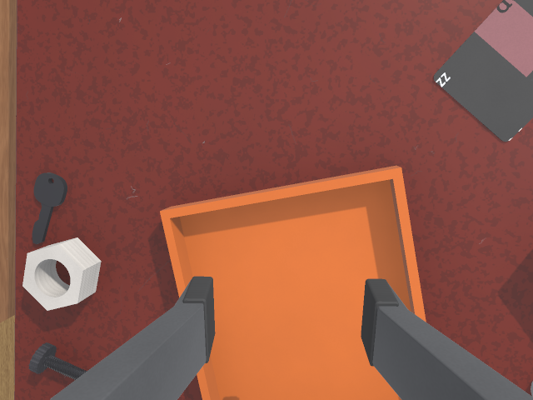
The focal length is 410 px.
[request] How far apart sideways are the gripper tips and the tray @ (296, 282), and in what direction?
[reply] 0.8 cm to the right.
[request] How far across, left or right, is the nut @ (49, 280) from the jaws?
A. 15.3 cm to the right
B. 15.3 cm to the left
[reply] B. 15.3 cm to the left
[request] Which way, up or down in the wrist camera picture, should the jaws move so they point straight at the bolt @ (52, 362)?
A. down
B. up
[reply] A. down
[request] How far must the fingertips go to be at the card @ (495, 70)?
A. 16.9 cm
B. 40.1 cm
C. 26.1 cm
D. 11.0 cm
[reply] A. 16.9 cm
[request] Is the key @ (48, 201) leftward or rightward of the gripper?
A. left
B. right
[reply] A. left
